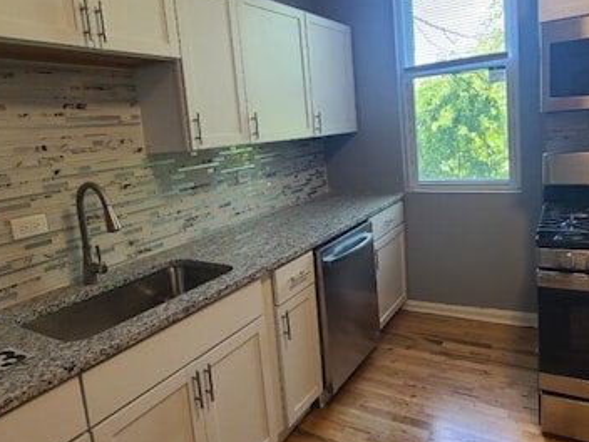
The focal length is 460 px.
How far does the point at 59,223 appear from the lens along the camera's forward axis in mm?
1901

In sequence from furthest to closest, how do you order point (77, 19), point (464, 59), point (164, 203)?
1. point (464, 59)
2. point (164, 203)
3. point (77, 19)

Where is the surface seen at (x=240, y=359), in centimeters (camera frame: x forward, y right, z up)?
(186, -20, -53)

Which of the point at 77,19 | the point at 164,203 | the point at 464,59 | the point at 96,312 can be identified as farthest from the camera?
the point at 464,59

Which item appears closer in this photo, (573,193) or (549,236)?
(549,236)

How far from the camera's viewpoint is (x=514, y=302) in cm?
305

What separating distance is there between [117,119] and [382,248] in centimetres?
175

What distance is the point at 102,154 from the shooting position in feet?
6.71

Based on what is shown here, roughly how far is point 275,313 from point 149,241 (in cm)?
72

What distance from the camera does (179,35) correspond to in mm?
1967

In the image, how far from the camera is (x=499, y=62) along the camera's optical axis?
280cm

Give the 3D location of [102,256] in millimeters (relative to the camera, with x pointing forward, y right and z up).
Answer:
(2070, -819, -147)

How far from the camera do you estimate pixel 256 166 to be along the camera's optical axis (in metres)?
2.93

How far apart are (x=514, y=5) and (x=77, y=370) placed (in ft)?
9.59

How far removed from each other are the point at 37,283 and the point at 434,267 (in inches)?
97.6

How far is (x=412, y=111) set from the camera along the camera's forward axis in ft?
10.5

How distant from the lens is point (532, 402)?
7.50 ft

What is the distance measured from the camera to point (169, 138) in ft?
6.99

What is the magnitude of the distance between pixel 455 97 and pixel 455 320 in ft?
5.12

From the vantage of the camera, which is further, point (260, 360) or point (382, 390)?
point (382, 390)

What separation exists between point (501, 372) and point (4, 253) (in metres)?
2.47

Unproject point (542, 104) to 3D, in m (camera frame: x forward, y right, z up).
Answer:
(2.17, 1.24, 0.58)

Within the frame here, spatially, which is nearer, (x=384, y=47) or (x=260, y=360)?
(x=260, y=360)
